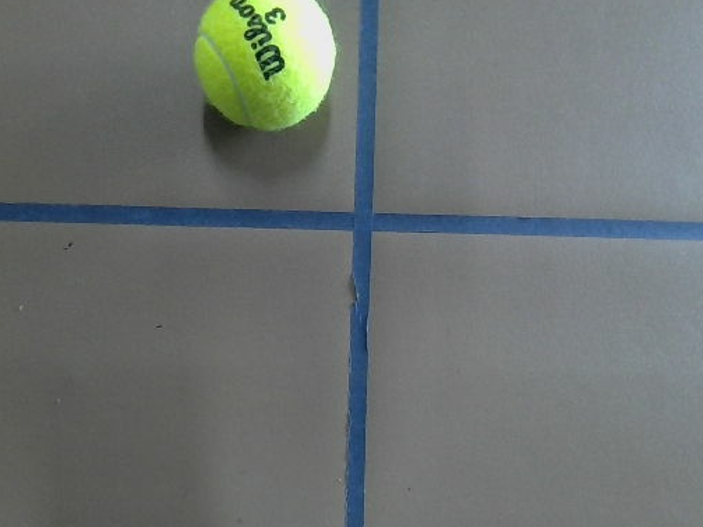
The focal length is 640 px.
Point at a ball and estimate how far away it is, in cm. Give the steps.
Pixel: (264, 49)
Endpoints: (195, 64), (334, 64)
Size in pixels = 334 - 195 = 139 px
True size ≈ 6.5 cm
Distance from the camera = focal length × true size / size in pixels = 640 × 6.5 / 139 = 29.9 cm
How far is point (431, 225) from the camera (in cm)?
35.5
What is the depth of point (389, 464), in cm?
35.6
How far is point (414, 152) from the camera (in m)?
0.354
